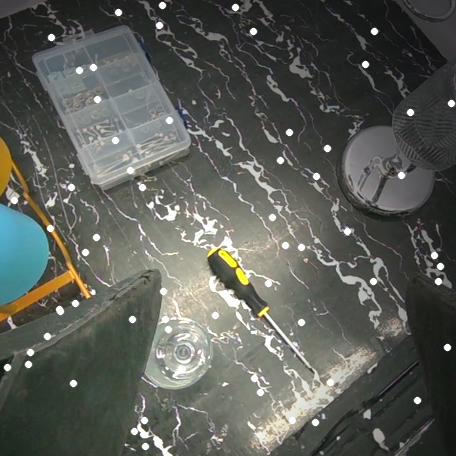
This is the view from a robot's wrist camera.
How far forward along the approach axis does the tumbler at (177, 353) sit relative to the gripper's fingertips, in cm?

8.4

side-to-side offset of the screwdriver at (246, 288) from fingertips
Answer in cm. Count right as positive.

-5.0

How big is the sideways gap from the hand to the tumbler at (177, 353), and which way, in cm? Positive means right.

-10.5

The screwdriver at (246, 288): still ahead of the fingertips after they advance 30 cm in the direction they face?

no

